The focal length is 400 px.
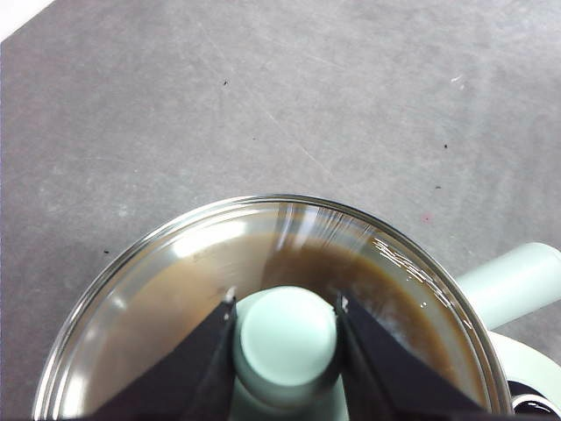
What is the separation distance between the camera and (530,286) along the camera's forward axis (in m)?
0.194

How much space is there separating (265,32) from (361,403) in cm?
48.0

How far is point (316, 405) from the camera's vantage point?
0.107 metres

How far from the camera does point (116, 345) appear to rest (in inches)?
5.84

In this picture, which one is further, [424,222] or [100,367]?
[424,222]

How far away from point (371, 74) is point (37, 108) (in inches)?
14.14

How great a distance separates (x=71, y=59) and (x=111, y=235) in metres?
0.253

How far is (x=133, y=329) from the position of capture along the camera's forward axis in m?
0.152

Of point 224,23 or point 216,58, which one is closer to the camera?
point 216,58

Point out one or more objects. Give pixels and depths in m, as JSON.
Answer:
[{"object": "mint-green knob", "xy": [285, 343], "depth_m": 0.100}]

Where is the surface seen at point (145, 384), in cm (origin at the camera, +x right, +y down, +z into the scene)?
(-2.7, 3.3, 7.6)

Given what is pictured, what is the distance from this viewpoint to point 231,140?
39.5 cm

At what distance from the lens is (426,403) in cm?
6.9

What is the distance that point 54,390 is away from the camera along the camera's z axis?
134 millimetres

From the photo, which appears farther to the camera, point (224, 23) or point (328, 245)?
point (224, 23)

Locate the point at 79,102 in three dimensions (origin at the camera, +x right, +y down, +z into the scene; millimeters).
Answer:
(-219, -114, 421)

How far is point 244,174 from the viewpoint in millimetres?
371

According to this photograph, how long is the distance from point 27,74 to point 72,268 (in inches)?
10.43
